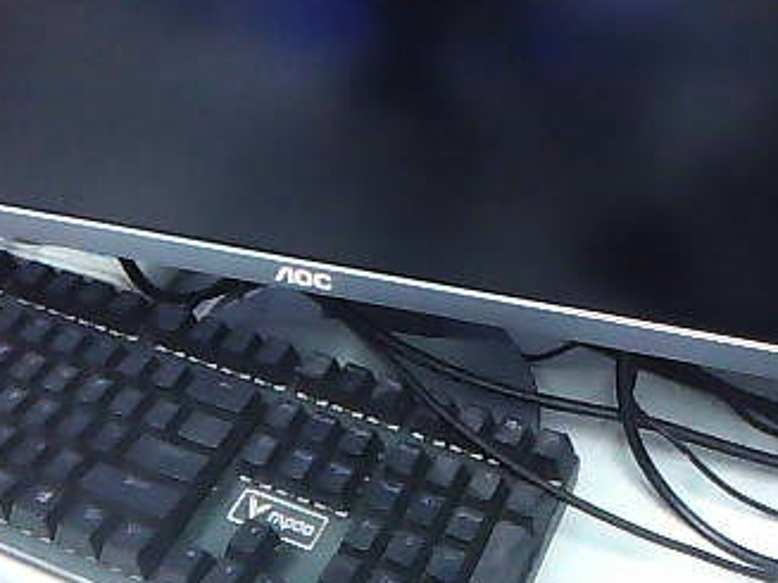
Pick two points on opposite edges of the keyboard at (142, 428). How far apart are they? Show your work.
Physical size ≈ 13.9 cm
Opposite edges: (79, 581), (190, 313)
Size in the image = √((190 − 79)² + (581 − 313)²) = 290 px
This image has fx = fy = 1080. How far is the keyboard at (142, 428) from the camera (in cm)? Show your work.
Depth = focal length × physical size / size in the image = 1080 × 13.9 / 290 = 51.8 cm
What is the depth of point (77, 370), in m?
0.522
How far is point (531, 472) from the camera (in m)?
0.474
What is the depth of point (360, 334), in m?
0.550
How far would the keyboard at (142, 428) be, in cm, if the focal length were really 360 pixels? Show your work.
Depth = focal length × physical size / size in the image = 360 × 13.9 / 290 = 17.3 cm
